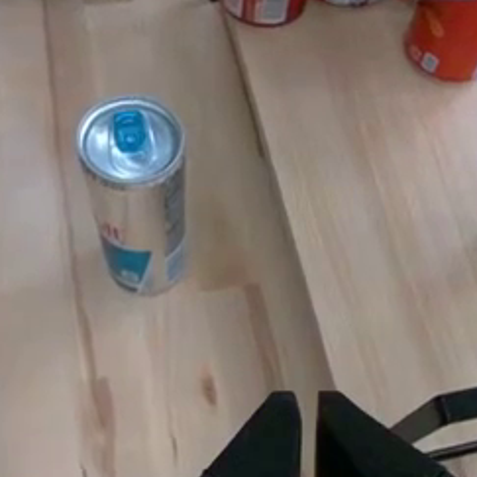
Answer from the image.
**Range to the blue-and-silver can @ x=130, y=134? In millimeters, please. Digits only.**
311

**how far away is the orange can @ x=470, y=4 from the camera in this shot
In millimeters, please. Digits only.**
388

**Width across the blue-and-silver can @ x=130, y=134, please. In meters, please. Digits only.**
0.047

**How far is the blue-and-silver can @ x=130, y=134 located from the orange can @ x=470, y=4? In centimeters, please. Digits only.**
23.1

